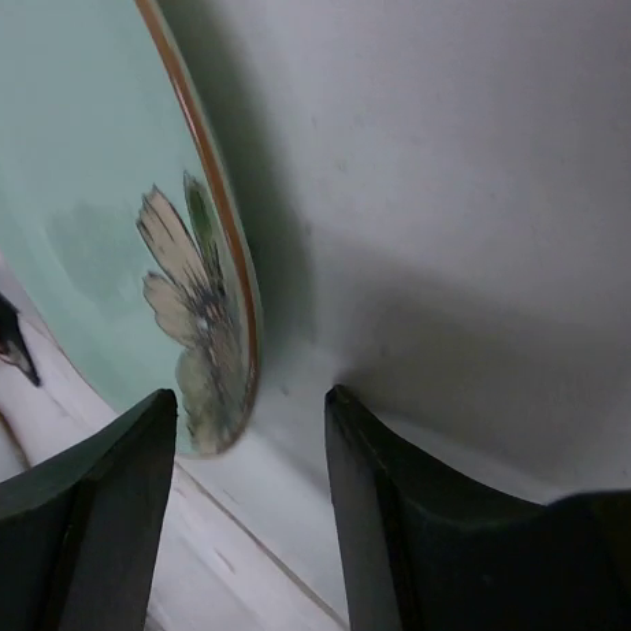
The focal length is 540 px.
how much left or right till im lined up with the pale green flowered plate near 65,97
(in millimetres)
59 millimetres to the left
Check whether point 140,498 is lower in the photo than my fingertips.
yes
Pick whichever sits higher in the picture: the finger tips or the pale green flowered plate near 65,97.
the pale green flowered plate near 65,97
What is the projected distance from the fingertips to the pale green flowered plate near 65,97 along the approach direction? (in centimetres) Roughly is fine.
8 centimetres
